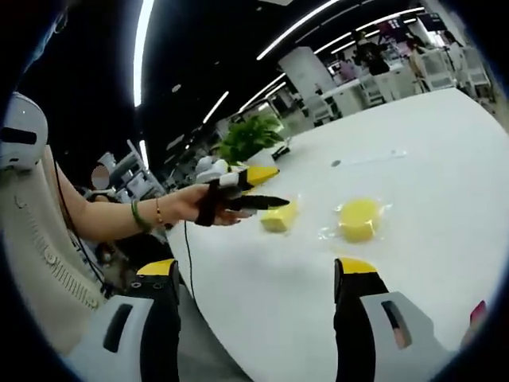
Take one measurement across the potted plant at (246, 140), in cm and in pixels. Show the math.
True size ≈ 30.8 cm
Endpoints: (223, 140), (282, 140)
Apparent size = 282 - 223 = 59 px
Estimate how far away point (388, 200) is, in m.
0.264
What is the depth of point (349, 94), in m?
2.255
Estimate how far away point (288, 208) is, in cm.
42.8
